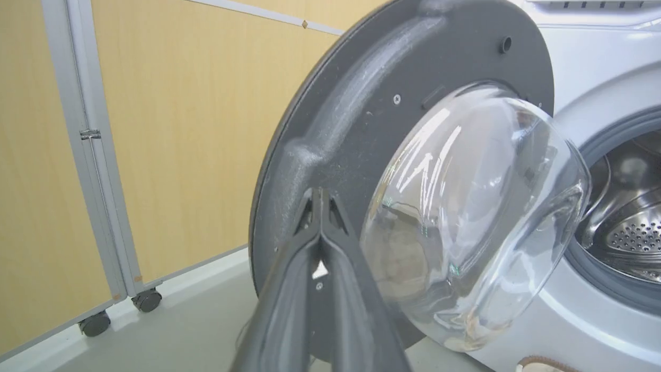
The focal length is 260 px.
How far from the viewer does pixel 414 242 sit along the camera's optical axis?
0.235 meters

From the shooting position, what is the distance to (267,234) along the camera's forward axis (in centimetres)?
20.5

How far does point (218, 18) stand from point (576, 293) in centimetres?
95.7

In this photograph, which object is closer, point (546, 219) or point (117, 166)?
point (546, 219)

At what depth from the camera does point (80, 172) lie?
512 mm

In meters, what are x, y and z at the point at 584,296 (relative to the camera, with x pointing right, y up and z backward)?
(0.467, -0.203, -0.462)

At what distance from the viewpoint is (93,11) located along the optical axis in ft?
1.464

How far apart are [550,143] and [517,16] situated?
0.426 ft

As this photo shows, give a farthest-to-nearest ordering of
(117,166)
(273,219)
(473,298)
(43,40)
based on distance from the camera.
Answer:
(117,166) → (43,40) → (473,298) → (273,219)

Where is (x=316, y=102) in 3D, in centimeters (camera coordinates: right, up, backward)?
(-1.2, 6.7, -20.5)

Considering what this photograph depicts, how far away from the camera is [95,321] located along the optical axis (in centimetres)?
62.5

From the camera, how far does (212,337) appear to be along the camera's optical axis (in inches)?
26.22

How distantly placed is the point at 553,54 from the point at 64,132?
889mm

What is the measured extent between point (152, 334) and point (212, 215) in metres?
0.335

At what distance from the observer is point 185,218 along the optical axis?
0.706 metres

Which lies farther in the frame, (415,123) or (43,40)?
(43,40)

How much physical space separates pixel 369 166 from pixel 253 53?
0.632 m

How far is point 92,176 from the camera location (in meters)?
0.529

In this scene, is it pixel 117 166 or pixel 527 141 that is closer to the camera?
pixel 527 141

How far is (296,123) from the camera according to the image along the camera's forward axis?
0.202 metres

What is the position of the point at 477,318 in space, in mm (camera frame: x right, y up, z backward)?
(141, -128, -250)

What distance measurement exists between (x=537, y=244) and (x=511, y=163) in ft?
0.325

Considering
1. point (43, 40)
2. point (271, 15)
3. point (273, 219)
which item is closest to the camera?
point (273, 219)
